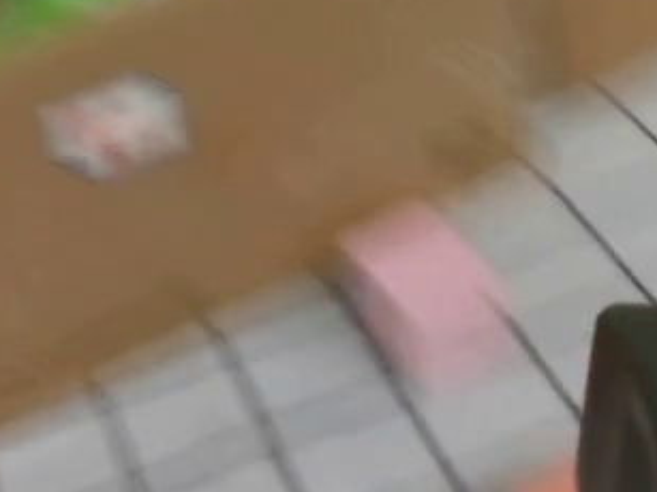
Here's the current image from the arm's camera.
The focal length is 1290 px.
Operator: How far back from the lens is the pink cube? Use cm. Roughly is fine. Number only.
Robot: 44
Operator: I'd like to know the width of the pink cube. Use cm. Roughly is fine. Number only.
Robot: 5
